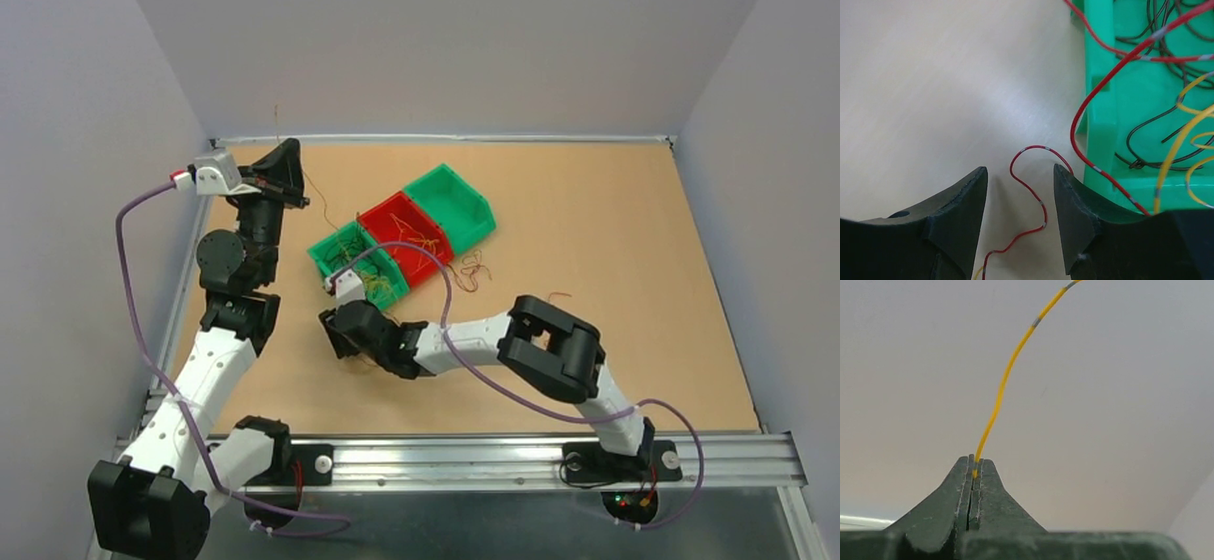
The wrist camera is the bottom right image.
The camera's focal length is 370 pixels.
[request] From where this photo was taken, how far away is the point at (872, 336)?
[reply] 505 millimetres
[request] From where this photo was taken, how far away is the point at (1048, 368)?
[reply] 635 millimetres
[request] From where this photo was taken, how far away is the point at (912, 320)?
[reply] 516 millimetres
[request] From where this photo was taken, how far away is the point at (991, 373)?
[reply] 602 millimetres
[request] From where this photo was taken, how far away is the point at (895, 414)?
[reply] 576 millimetres
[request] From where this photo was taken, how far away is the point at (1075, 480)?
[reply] 793 millimetres
